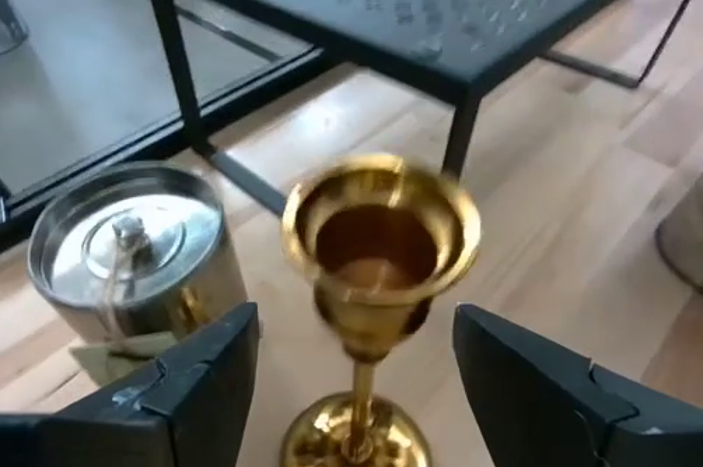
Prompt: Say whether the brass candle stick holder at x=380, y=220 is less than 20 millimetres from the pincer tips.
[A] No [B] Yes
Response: A

